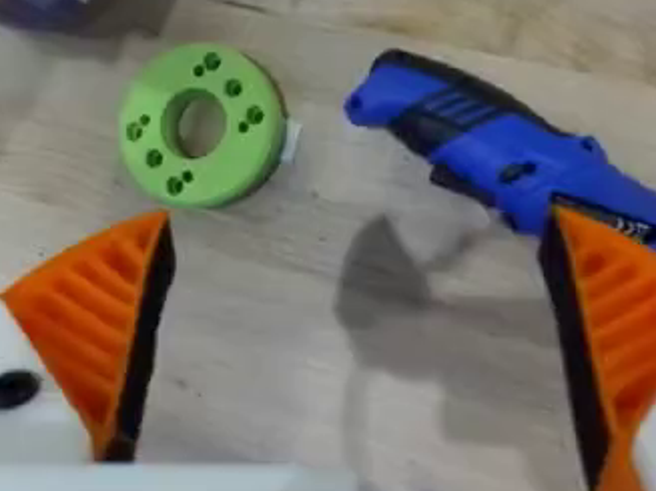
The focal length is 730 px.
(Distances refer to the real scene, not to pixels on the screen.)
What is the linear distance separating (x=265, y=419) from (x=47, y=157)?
7.77 inches

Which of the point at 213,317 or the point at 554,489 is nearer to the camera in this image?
the point at 554,489

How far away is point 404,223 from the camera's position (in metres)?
0.383

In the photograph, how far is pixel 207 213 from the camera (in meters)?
0.407

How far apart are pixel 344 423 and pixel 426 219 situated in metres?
0.115

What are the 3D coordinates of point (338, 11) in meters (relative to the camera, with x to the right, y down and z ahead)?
(0.005, -0.128, 0.390)

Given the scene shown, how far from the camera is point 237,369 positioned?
1.325 feet

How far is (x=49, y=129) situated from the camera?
1.409 feet

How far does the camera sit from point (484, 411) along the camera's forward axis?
37.4 centimetres

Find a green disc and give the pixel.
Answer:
(203, 129)

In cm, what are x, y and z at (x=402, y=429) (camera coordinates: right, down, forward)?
(3.8, 9.4, 38.4)

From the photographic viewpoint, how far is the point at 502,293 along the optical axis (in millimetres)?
372

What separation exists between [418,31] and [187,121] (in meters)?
0.136

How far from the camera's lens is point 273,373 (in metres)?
0.399

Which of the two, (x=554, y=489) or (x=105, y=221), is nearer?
(x=554, y=489)

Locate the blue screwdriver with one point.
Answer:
(536, 173)

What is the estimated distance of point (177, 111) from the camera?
0.400m

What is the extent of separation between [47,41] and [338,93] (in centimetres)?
18.0

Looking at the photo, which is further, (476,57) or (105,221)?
(105,221)
